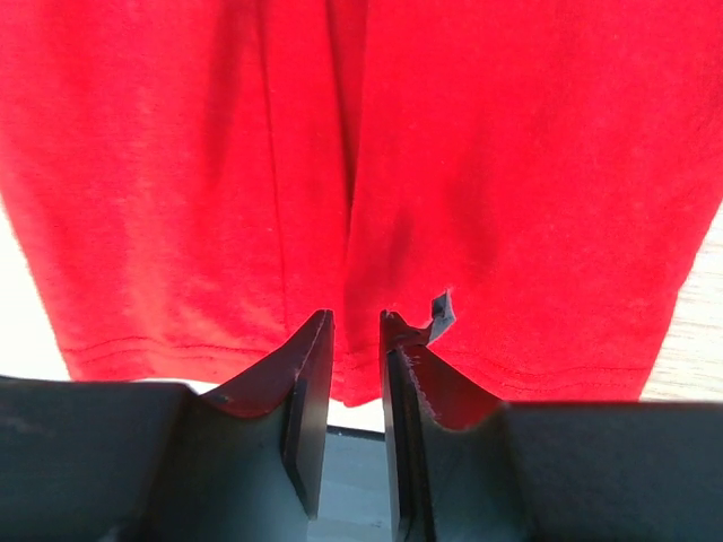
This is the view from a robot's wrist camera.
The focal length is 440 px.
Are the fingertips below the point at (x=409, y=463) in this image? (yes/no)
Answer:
No.
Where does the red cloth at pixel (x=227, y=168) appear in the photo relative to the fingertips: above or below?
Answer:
Above.
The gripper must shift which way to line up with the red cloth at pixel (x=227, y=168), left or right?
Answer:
Left.
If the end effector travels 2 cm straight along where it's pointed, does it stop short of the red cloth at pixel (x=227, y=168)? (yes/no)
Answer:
Yes.
